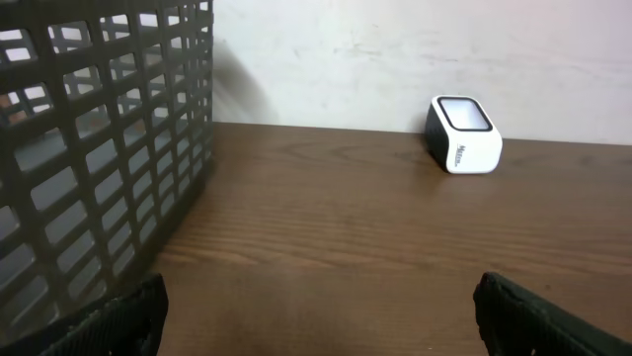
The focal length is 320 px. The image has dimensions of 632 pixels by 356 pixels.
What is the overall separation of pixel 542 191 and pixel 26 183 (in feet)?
1.88

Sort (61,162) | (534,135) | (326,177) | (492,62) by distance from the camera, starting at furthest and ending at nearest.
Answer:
(534,135) → (492,62) → (326,177) → (61,162)

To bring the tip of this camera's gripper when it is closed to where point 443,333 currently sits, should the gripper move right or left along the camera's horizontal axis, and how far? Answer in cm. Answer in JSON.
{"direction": "right", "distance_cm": 10.7}

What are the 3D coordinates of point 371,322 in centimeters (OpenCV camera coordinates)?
(4.5, 12.2, 27.1)

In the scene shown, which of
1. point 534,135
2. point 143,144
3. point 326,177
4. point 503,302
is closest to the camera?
point 503,302

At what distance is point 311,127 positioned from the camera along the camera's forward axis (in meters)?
0.59

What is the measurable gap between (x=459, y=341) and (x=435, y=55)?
44.0 centimetres

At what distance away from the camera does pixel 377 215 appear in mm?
394

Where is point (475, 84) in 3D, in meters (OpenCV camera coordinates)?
(0.275, -0.164, 0.558)

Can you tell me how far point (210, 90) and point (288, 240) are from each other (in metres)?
0.19

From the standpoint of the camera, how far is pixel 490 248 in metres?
0.36

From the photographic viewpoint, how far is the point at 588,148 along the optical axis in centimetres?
60.5

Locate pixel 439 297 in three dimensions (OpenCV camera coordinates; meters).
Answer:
(0.114, 0.111, 0.298)

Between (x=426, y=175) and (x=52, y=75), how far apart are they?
1.441 ft

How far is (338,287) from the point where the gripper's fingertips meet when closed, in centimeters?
21.6

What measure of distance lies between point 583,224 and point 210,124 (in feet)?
1.62

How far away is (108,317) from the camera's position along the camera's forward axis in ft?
0.24

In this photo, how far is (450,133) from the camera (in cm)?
46.1

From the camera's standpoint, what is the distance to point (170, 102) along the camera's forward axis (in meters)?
0.27

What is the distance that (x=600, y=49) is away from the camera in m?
0.53

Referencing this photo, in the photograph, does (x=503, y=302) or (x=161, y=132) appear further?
(x=161, y=132)

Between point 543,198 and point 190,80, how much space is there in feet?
1.61

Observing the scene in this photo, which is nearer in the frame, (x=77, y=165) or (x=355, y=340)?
(x=77, y=165)

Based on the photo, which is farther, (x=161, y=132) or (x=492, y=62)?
(x=492, y=62)

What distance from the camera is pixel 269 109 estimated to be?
1.884 ft

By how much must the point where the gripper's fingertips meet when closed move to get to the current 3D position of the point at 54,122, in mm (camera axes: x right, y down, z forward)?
(-130, -62, 62)

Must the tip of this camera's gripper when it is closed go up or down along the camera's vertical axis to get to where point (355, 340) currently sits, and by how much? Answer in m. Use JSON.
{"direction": "down", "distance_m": 0.097}
